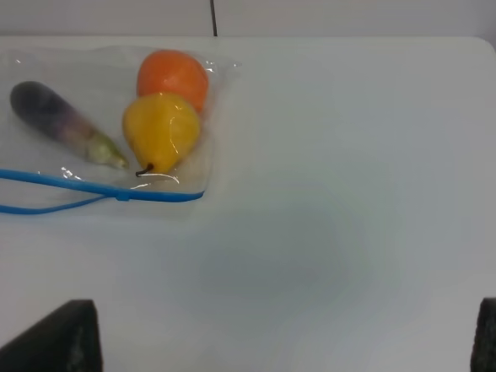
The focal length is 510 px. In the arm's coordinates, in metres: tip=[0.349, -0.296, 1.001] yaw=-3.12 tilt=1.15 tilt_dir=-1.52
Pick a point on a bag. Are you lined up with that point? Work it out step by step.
Bag: pixel (100, 173)
Where the gripper would land if lowered straight down: below the image
Gap right in the image ≈ -0.174 m
Gap up in the image ≈ 0.322 m
Image right, in the arm's axes = (cos(yaw), sin(yaw)) = (cos(-3.12), sin(-3.12)) = (-1.000, -0.022)
Image up, in the arm's axes = (-sin(yaw), cos(yaw)) = (0.022, -1.000)
Move = gap right × image right + gap up × image up = -0.174 × (-1.000, -0.022) + 0.322 × (0.022, -1.000) = (0.181, -0.318) m
Goal = tip + move = (0.349, -0.296) + (0.181, -0.318) = (0.530, -0.614) m
Length of the move = √(0.181² + (-0.318)²) = 0.366 m
Lined up (within 0.02 m)? 0.366 ≥ 0.02, so no
